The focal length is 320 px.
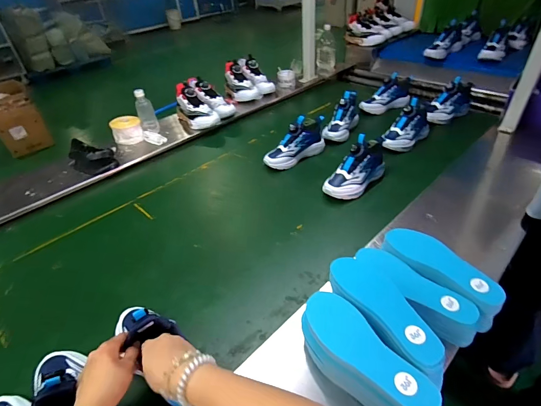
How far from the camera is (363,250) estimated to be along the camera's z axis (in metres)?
0.642

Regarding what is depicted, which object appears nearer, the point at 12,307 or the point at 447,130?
the point at 12,307

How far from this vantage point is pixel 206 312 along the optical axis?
0.657 m

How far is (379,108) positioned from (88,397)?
1.237 m

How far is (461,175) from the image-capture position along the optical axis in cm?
98.3

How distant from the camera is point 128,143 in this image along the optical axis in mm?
1163

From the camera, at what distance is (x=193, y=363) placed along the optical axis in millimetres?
399

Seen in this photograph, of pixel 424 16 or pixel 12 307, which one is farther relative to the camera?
pixel 424 16

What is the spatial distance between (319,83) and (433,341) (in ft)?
4.565

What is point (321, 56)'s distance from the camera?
5.319 ft

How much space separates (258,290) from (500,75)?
1277mm

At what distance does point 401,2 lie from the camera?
5.600 ft

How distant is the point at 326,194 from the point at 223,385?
58.6cm

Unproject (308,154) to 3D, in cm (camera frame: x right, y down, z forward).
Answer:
(12.1, -15.5, 103.6)

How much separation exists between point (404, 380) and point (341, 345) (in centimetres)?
9.0

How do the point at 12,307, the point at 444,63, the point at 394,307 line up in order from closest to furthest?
the point at 394,307, the point at 12,307, the point at 444,63

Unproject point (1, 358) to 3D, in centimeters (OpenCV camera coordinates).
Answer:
(-51.1, 29.5, 61.2)

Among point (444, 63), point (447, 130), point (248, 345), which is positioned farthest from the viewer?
point (444, 63)

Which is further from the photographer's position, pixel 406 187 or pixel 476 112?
pixel 476 112

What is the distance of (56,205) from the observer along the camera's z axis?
0.966 metres

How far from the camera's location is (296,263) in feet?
2.366

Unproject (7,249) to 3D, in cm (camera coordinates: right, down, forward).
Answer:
(-71.8, 12.8, 88.2)

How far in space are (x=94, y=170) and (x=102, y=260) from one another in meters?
0.359
